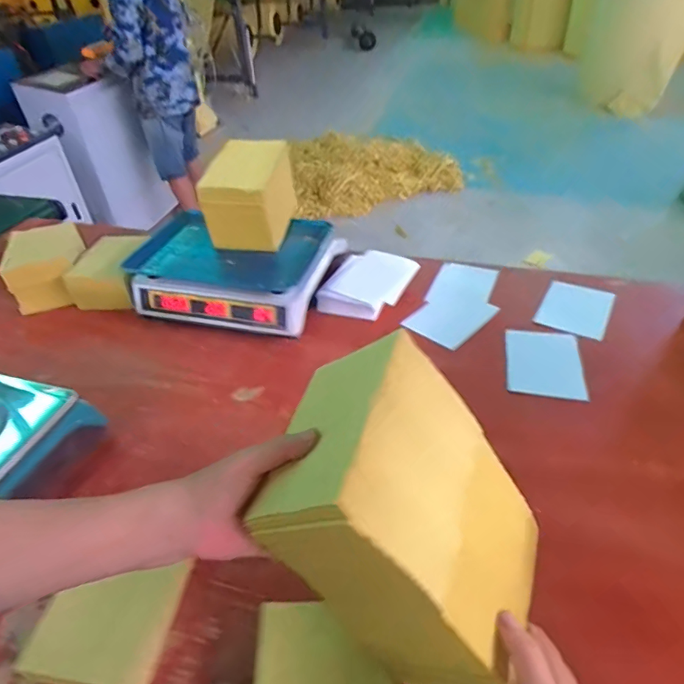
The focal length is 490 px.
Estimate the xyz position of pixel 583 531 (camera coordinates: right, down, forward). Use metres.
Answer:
(0.260, 0.204, 0.524)

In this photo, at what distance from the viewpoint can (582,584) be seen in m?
0.48

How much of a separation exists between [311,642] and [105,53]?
2.41m

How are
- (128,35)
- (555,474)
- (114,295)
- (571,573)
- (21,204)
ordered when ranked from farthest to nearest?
(128,35)
(21,204)
(114,295)
(555,474)
(571,573)

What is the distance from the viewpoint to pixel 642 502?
1.805ft

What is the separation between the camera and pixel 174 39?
2185mm

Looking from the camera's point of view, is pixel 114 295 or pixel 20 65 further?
pixel 20 65

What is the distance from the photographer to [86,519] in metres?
0.35

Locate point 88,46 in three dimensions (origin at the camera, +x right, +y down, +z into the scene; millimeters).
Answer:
(-1079, -1258, 2069)

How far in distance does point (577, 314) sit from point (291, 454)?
0.65 m

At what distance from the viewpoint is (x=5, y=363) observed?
0.83 metres

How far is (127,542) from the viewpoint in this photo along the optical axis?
34.9cm

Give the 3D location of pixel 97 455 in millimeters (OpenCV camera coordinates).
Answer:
(-330, 154, 658)

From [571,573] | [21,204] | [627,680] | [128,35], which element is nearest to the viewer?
[627,680]

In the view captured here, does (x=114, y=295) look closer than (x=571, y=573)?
No

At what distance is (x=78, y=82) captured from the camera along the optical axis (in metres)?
2.06

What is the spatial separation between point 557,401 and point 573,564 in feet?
0.84

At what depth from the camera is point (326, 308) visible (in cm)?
88.4

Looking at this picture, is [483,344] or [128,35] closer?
[483,344]

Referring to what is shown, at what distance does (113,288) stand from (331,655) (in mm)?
706

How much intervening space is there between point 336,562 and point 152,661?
0.894ft

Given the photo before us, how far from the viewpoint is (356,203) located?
2.86m

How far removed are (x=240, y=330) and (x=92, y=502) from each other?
0.47m
